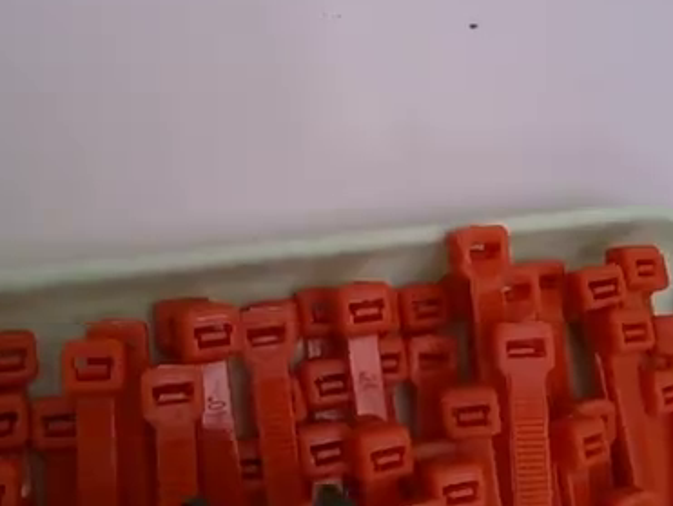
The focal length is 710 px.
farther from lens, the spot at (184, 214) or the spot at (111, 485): The spot at (184, 214)
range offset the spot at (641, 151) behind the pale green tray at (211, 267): 55 millimetres
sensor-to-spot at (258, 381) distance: 111 millimetres
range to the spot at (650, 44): 176 millimetres
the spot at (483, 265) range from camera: 124 millimetres
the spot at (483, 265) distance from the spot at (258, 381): 44 millimetres
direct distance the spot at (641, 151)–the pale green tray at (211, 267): 108 millimetres
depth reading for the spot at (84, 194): 119 millimetres
